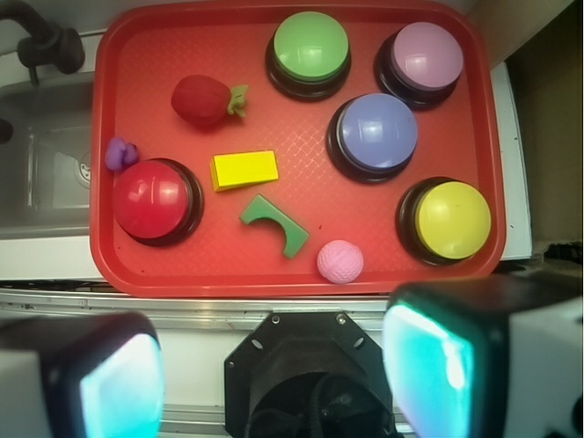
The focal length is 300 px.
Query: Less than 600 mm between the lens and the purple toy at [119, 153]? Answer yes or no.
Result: yes
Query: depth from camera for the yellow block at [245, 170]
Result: 289 mm
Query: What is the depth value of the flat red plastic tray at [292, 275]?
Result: 292 mm
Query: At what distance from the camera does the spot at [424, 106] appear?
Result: 300 mm
